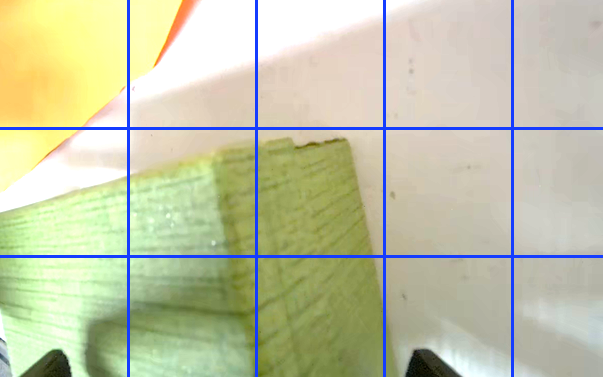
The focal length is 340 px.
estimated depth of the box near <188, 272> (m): 0.068
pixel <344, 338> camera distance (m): 0.097
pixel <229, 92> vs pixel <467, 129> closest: pixel <467, 129>
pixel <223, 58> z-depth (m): 0.139
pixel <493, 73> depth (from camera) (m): 0.106
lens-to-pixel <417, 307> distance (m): 0.127
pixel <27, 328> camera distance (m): 0.114
